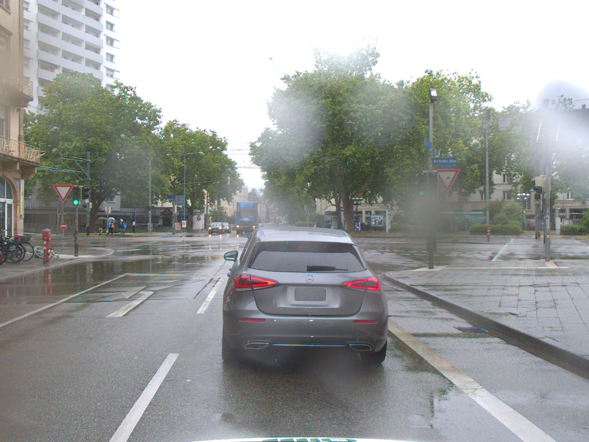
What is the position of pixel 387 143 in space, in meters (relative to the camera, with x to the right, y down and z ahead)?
(9.51, -7.54, 61.08)

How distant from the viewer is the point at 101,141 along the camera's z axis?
250 feet

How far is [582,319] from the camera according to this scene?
28.3 ft

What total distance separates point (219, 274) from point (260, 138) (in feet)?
202

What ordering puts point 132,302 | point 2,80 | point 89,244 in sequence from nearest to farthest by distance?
point 132,302 → point 89,244 → point 2,80

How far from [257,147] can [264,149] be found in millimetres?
1084

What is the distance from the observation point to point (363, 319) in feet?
18.9

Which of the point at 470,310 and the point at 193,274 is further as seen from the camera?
the point at 470,310

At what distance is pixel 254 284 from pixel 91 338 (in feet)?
10.1

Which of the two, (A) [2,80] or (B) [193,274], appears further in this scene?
(A) [2,80]

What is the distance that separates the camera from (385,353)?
18.8 ft

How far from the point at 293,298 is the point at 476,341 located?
3140mm

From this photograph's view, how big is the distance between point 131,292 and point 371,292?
843cm

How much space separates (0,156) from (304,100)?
1469 inches

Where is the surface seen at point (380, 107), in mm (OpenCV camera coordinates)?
(8628, -10940, 60003)

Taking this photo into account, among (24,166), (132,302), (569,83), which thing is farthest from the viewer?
(24,166)

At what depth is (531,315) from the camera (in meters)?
9.29

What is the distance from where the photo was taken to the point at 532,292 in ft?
38.2

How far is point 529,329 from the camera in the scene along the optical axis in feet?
27.3

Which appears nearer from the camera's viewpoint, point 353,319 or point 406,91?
point 353,319

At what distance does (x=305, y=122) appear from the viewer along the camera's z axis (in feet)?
200

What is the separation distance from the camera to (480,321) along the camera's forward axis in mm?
9585

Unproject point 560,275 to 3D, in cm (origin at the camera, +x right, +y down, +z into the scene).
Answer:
(662, 130, 1499)
